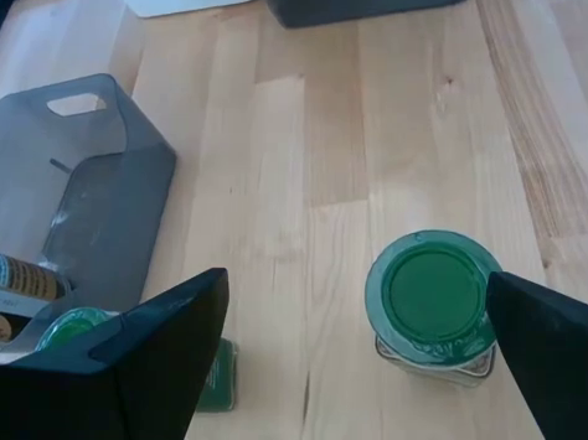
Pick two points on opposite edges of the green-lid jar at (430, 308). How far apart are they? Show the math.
Actual size: about 4.6 cm
Edge pixels: (426, 372), (436, 230)
Apparent size = sqrt((436 - 426)^2 + (372 - 230)^2) = 142 px
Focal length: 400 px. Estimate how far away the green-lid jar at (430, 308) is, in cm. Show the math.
Distance from the camera = focal length * actual size / apparent size = 400 * 4.6 / 142 = 13.0 cm
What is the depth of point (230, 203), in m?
0.306
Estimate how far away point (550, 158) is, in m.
0.243
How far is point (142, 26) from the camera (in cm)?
45.0
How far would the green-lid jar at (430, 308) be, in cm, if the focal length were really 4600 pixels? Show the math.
Distance from the camera = focal length * actual size / apparent size = 4600 * 4.6 / 142 = 149.0 cm
